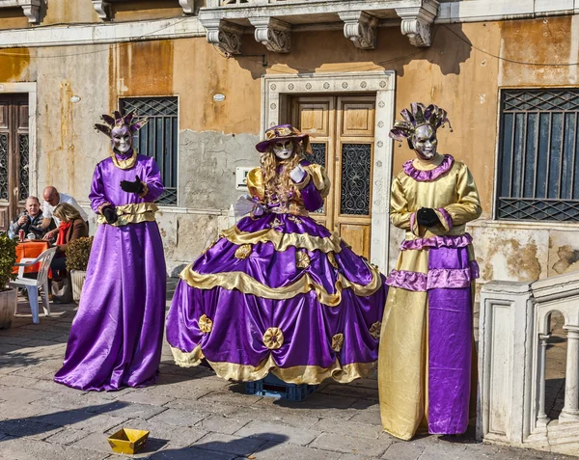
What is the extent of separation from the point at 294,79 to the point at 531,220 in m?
3.52

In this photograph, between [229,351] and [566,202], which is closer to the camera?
[229,351]

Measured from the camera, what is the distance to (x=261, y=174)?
5.95 metres

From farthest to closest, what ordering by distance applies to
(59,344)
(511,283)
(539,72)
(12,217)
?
(12,217) → (539,72) → (59,344) → (511,283)

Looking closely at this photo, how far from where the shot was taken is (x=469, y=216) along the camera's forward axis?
15.7 feet

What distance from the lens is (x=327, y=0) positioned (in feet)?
30.9

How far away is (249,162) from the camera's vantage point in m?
10.7

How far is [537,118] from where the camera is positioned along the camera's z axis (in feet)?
29.8

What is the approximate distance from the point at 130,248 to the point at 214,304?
0.91 meters

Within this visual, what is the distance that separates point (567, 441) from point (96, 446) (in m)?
2.76

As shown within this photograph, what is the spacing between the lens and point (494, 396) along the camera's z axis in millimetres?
4664

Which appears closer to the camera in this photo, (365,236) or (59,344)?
(59,344)

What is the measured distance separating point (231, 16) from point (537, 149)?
4146 mm

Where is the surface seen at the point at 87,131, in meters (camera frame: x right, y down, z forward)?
(-3.05, -1.48, 11.79)

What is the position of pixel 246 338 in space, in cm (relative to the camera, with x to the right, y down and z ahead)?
(-29, 74, 533)

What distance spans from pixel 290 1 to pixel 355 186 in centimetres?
246

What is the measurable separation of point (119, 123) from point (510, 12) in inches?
201

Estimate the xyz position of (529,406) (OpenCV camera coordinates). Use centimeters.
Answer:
(141, 104, 460)

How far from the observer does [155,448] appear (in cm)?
464

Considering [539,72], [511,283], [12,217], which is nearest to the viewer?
[511,283]

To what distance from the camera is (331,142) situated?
10.2m

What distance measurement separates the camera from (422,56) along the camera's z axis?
31.3ft
